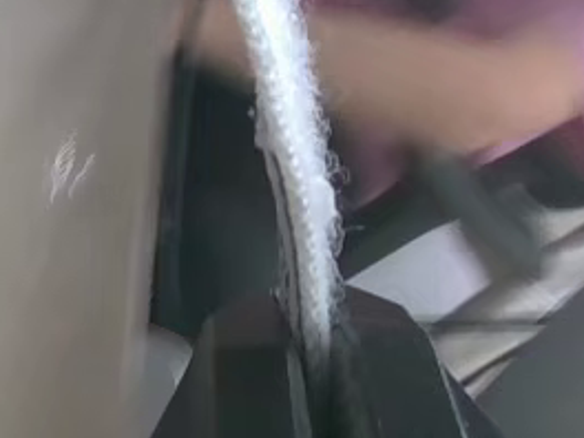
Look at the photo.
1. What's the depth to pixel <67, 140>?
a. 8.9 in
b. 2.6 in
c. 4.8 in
a. 8.9 in
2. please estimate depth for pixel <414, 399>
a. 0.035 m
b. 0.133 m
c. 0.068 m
c. 0.068 m
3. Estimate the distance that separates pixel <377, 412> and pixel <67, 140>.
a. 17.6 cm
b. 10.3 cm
a. 17.6 cm
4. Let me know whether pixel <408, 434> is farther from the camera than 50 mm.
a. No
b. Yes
b. Yes
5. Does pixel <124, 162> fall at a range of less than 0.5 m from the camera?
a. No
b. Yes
b. Yes
